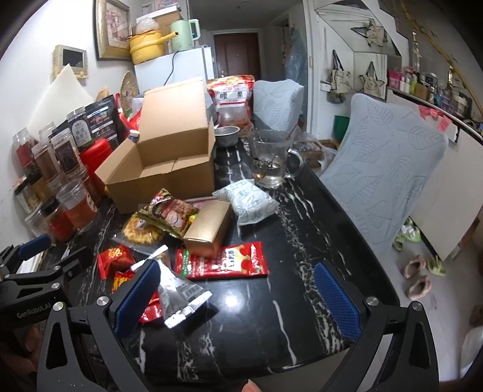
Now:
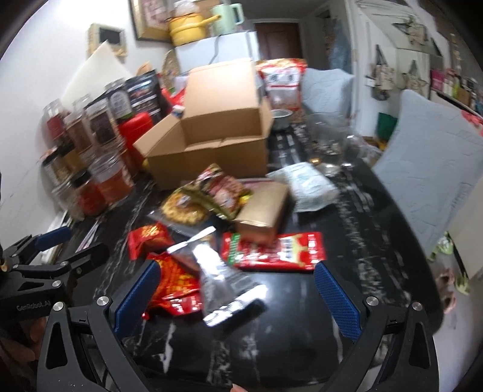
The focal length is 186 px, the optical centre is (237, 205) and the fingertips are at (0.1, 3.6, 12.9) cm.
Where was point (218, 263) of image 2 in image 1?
[171, 276]
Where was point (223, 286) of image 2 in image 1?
[177, 294]
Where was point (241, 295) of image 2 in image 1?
[192, 301]
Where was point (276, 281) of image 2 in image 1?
[223, 287]
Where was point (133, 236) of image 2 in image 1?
[101, 258]
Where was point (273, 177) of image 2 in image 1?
[218, 195]
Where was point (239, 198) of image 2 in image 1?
[188, 218]
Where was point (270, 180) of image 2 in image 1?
[215, 198]
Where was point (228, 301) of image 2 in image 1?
[182, 306]
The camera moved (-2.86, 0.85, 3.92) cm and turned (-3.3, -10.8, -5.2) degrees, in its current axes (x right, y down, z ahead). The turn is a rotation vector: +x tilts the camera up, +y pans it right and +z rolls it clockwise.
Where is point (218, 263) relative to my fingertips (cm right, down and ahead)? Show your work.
Same point in image 1: (171, 276)
Lens distortion: too large to triangulate
Estimated depth ≈ 18.6 cm
Right of the camera ≈ -2.0 cm
Down from the camera ≈ 6.0 cm
Offset = (right, down, depth) - fingertips = (-2.0, 6.0, 18.6) - (0.1, 3.6, 12.9) = (-2.1, 2.4, 5.7) cm
Between the fingers? no
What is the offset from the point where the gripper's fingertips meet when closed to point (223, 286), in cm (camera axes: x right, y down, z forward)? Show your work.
Same point in image 1: (177, 294)
Lens distortion: too large to triangulate
Estimated depth ≈ 17.0 cm
Right of the camera ≈ -1.4 cm
Down from the camera ≈ 7.9 cm
Offset = (right, down, depth) - fingertips = (-1.4, 7.9, 17.0) - (0.1, 3.6, 12.9) = (-1.5, 4.3, 4.1) cm
Between the fingers? no
